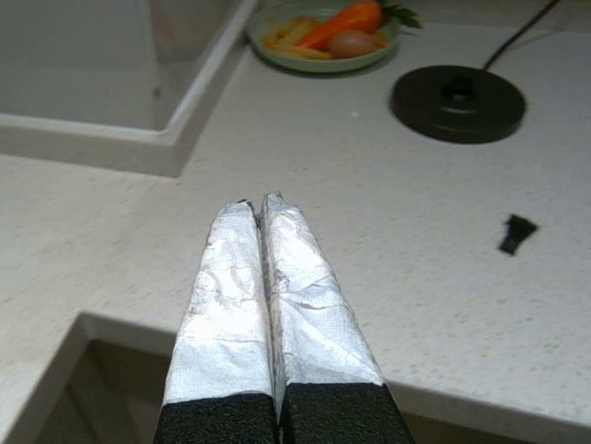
Compute the depth of the counter at (418, 287) in camera coordinates. The counter at (418, 287) sits about 0.427m away.
Judging from the image, how far is the counter at (418, 287) from the spot at pixel (191, 179)? My estimate is 0.236m.
Would you say the spot at pixel (39, 401) or the spot at pixel (428, 140) is farther from the camera? The spot at pixel (428, 140) is more distant.
What's the depth to the spot at pixel (191, 179)? 0.512m or so.
camera to the spot at pixel (452, 15) distance pls It's 0.760m away.
What is the depth value of the spot at pixel (494, 421)? About 0.371m from the camera.
Which one is more in the foreground, the spot at pixel (234, 132) or the spot at pixel (428, 389)? It's the spot at pixel (428, 389).
How far do you reckon the spot at pixel (452, 15) is from the spot at pixel (428, 140)? Straight line: 0.288m.
